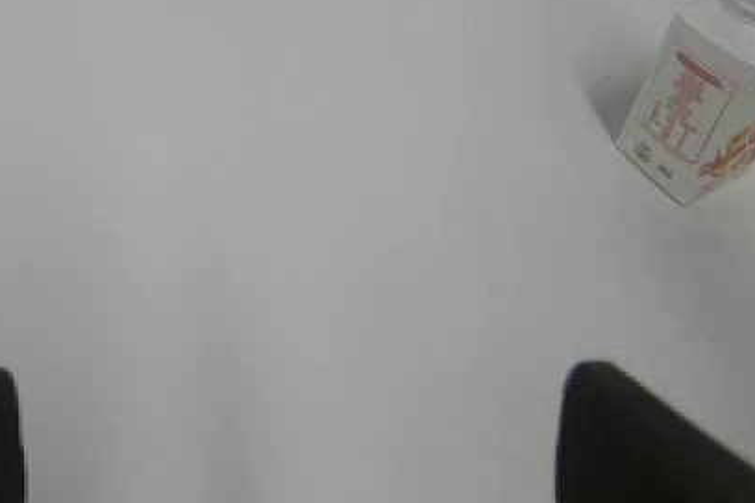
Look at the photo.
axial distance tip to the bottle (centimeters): 27
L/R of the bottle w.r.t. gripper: right
